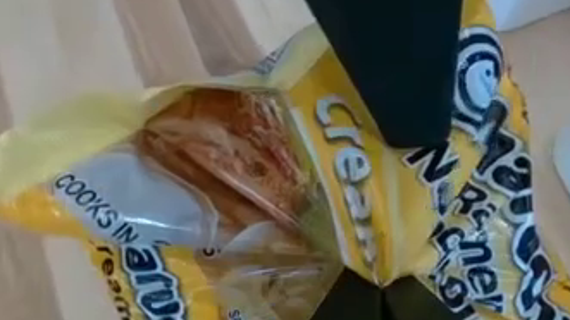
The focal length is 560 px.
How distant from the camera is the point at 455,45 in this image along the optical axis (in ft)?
0.31

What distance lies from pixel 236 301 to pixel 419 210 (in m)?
0.04

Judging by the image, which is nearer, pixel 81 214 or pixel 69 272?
pixel 81 214

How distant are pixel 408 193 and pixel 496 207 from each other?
0.02 metres

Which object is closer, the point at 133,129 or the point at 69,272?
the point at 133,129

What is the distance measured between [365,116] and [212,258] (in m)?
0.04

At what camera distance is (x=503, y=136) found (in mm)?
110

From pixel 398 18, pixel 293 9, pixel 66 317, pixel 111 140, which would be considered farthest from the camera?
pixel 293 9

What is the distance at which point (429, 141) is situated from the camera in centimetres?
10.3

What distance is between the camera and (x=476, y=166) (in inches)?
4.25

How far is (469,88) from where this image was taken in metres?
0.11

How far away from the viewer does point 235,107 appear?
0.12m

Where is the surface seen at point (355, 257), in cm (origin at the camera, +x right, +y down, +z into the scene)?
(1.3, 1.8, 10.1)

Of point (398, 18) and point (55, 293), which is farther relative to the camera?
point (55, 293)

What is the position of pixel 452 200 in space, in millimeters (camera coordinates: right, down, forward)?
(33, 8, 107)

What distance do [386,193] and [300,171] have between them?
0.02m

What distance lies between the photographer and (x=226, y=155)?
0.11 meters

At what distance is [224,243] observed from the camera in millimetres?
116

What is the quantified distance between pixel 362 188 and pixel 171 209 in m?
0.04

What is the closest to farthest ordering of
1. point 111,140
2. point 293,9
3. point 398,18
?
1. point 398,18
2. point 111,140
3. point 293,9

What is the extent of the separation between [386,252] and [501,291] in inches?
1.23

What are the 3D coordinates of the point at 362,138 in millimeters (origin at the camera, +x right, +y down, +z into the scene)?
(15, -4, 103)

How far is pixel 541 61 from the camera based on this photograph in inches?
14.29
